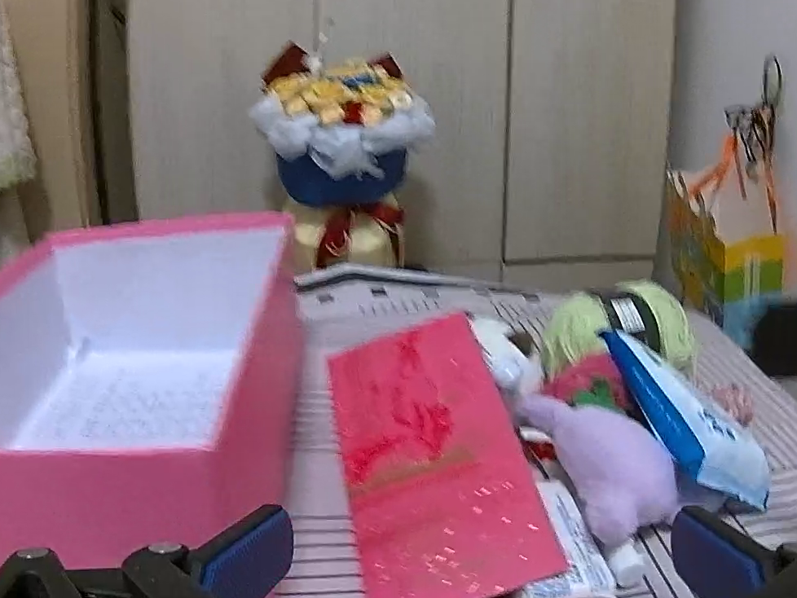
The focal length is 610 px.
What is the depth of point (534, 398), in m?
0.34
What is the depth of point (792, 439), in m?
0.39
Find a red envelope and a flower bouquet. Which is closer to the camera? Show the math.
Red envelope: pixel (438, 470), depth ≈ 29.2 cm
Flower bouquet: pixel (341, 120), depth ≈ 76.8 cm
Comparison: 29.2 < 76.8
Answer: red envelope
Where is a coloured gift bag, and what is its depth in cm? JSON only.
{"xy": [724, 258], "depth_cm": 78.7}
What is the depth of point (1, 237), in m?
0.94
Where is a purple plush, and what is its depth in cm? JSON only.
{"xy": [609, 462], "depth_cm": 28.9}
